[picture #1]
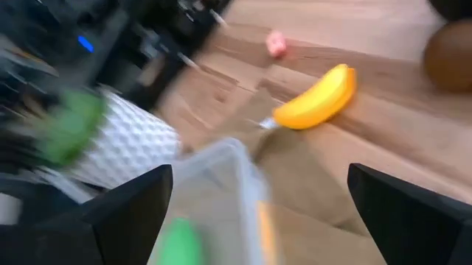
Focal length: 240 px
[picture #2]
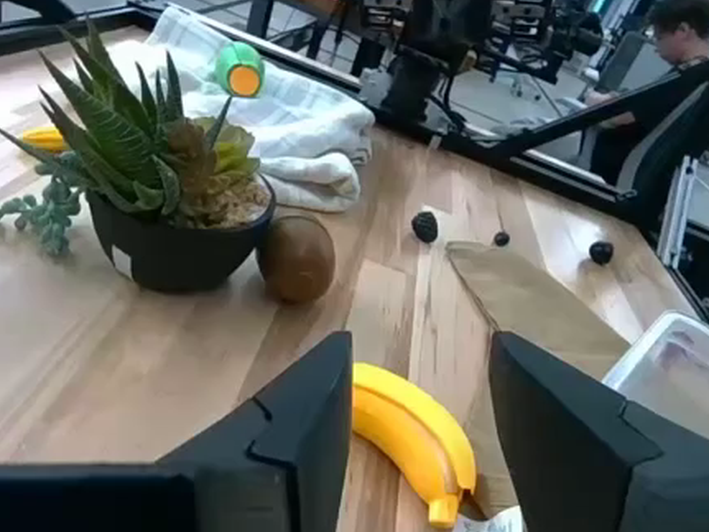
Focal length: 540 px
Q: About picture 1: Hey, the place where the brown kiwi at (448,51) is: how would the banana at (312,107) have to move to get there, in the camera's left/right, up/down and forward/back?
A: Right: 0.079 metres, up: 0.034 metres, back: 0.067 metres.
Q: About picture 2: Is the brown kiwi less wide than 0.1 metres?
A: Yes.
